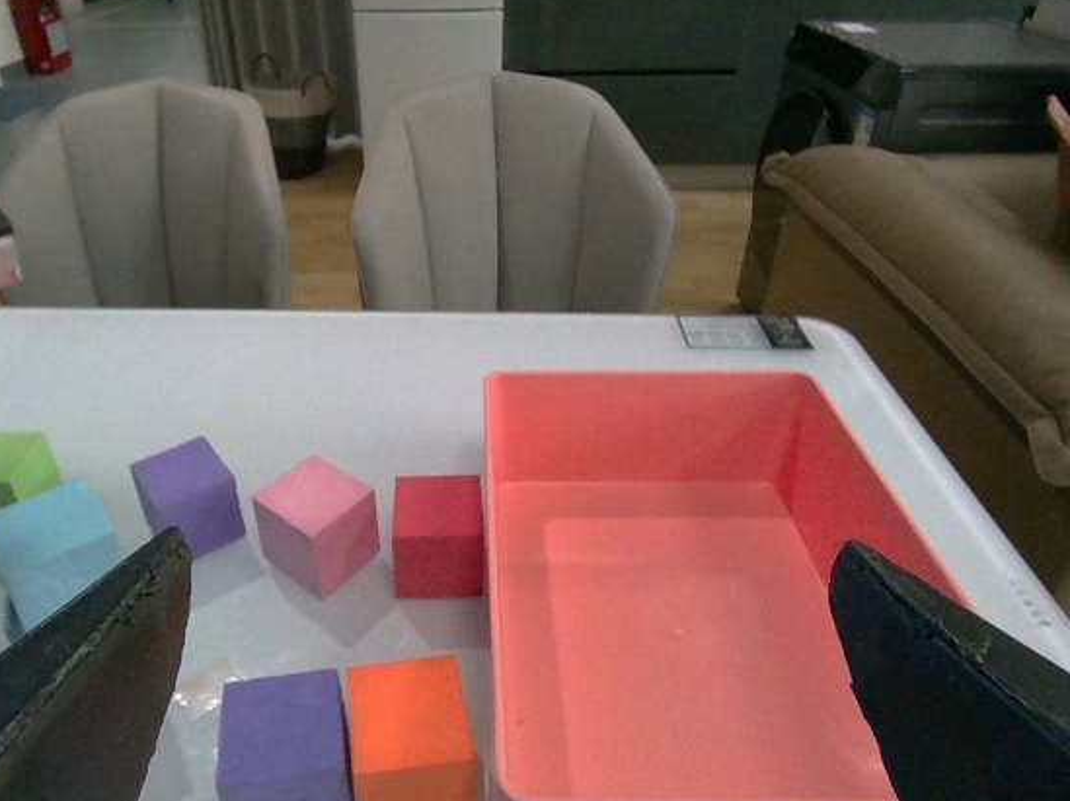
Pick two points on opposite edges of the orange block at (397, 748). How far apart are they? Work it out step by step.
Actual span ≈ 5.7 cm
Opposite edges: (352, 754), (470, 739)
Span in pixels = √((470 − 352)² + (754 − 739)²) = 119 px
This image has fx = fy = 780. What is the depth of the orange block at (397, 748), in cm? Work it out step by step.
Depth = focal length × actual span / span in pixels = 780 × 5.7 / 119 = 37.4 cm
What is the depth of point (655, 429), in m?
0.594
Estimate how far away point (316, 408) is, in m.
0.733
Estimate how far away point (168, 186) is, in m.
1.126
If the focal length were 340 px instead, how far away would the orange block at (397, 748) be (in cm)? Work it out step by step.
Depth = focal length × actual span / span in pixels = 340 × 5.7 / 119 = 16.3 cm
